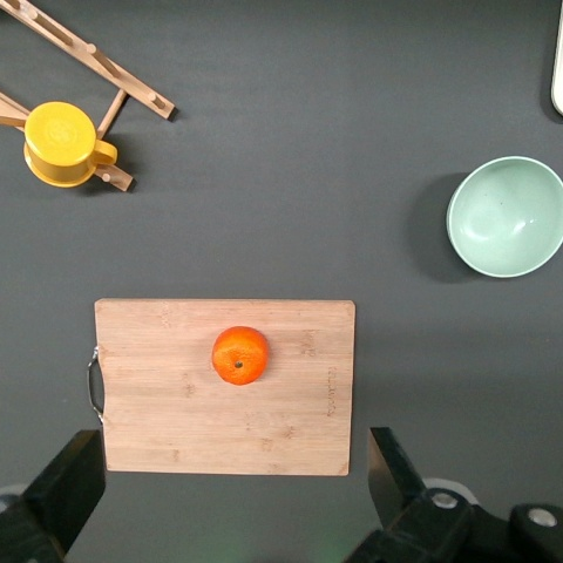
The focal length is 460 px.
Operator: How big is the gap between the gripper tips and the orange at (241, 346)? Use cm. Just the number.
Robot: 37.6
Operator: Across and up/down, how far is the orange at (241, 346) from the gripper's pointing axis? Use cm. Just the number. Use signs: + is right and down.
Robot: [-2.0, 4.2]
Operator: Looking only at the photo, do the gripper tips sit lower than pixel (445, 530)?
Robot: no
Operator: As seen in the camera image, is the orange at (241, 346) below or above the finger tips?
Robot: above
